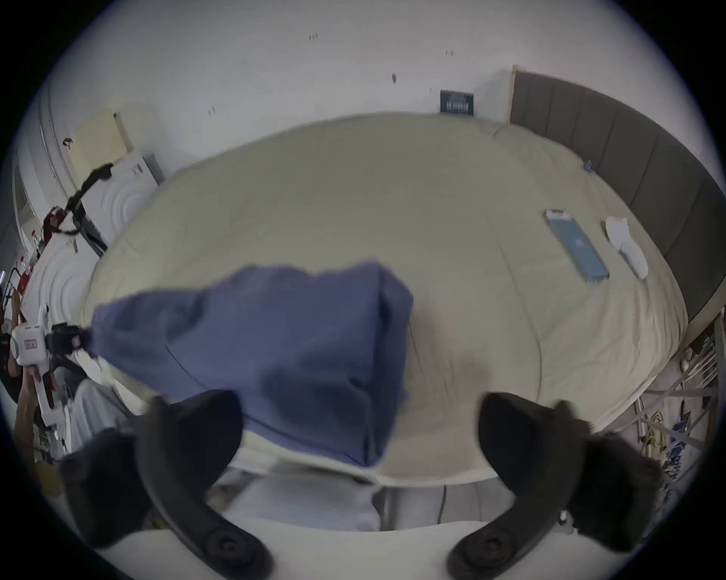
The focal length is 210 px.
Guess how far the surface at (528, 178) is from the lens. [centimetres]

Approximately 30.8 centimetres

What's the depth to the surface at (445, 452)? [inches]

Approximately 4.9 inches

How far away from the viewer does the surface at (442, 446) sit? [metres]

Approximately 0.127 metres

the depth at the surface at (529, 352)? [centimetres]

Approximately 15.4 centimetres

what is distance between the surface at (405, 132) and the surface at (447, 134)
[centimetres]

Approximately 11.8 centimetres

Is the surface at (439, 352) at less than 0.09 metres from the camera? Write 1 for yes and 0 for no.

0

